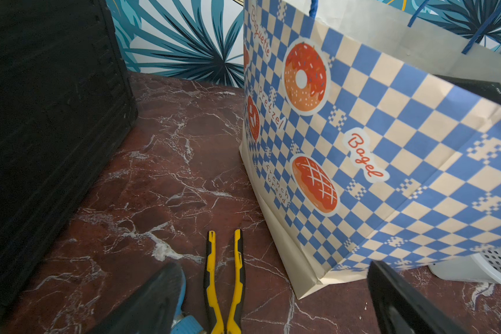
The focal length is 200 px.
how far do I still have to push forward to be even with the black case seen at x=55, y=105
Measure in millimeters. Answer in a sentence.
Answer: In the gripper's forward direction, the gap from the tips to the black case seen at x=55, y=105 measures 156 mm.
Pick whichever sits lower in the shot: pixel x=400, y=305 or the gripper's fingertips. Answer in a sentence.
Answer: In the shot, pixel x=400, y=305 appears lower than the gripper's fingertips.
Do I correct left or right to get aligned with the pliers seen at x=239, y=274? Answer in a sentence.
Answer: Aligning the TCP with the pliers seen at x=239, y=274 requires a shift to the left.
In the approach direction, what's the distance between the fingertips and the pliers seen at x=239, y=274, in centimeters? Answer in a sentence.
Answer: Along the gripper's pointing direction, the pliers seen at x=239, y=274 lies ahead of the fingertips by 10.2 cm.
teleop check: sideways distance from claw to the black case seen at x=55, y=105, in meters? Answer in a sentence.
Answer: The arm's lateral step to align the jaws with the black case seen at x=55, y=105 is 0.243 m to the left.
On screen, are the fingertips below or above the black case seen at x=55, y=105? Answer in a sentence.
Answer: In the picture, the fingertips are below the black case seen at x=55, y=105.
